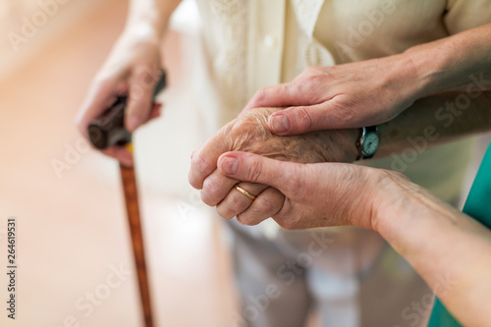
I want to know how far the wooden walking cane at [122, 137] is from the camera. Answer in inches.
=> 25 inches
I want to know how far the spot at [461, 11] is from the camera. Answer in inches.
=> 20 inches
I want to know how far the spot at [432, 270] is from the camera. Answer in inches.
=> 17 inches
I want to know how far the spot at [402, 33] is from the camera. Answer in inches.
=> 21 inches
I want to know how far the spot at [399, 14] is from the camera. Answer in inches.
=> 21 inches
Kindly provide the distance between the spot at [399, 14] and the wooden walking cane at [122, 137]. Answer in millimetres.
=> 298 millimetres
